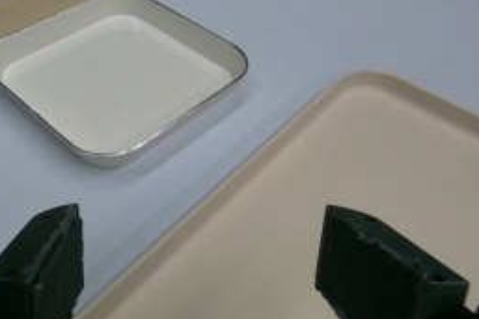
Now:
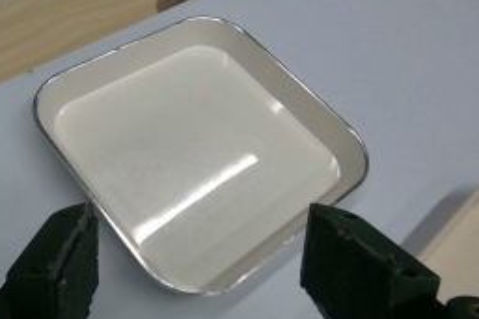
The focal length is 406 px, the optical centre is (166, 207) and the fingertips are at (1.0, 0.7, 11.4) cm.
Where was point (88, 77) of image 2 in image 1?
[28, 41]
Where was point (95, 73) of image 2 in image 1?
[34, 38]
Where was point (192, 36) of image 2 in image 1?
[108, 8]
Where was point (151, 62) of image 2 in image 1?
[78, 29]
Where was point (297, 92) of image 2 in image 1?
[191, 28]
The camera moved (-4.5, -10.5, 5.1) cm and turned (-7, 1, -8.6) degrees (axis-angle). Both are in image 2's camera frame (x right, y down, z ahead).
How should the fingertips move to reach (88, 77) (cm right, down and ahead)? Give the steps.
Match in image 1: (28, 41)
Lens distortion: small
Without the rotation = (28, 41) rotated by (7, -1, 8.6) degrees = (43, -43)
Shift in y = -43 − 77 = -120 px
Pixels from centre = -43 − 207 = -250 px
Depth = (focal length × move down − pixels from centre × move ahead) ÷ shift = (406 × (-10.5) − (-250) × 5.1) ÷ (-120) = (-4263 − (-1275)) ÷ (-120) = -2988 ÷ (-120) = 24.9 cm
Right of the camera = (x − centre x) × depth ÷ focal length = (88 − 166) × 24.9 ÷ 406 = -4.8 cm
Down from the camera = (y − centre y) × depth ÷ focal length = (77 − 207) × 24.9 ÷ 406 = -8.0 cm
Offset = (right, down, depth) − fingertips = (-4.8, -8.0, 24.9) − (1.0, 0.7, 11.4) = (-5.8, -8.7, 13.5) cm
Between the fingers? no
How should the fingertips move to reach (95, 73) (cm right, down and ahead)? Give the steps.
Match in image 1: (34, 38)
Lens distortion: small
Without the rotation = (34, 38) rotated by (7, -1, 8.6) degrees = (50, -45)
Shift in y = -45 − 73 = -118 px
Pixels from centre = -45 − 207 = -252 px
Depth = (focal length × move down − pixels from centre × move ahead) ÷ shift = (406 × (-10.5) − (-252) × 5.1) ÷ (-118) = (-4263 − (-1285.2)) ÷ (-118) = -2977.8 ÷ (-118) = 25.2 cm
Right of the camera = (x − centre x) × depth ÷ focal length = (95 − 166) × 25.2 ÷ 406 = -4.4 cm
Down from the camera = (y − centre y) × depth ÷ focal length = (73 − 207) × 25.2 ÷ 406 = -8.3 cm
Offset = (right, down, depth) − fingertips = (-4.4, -8.3, 25.2) − (1.0, 0.7, 11.4) = (-5.4, -9.0, 13.8) cm
Between the fingers? no
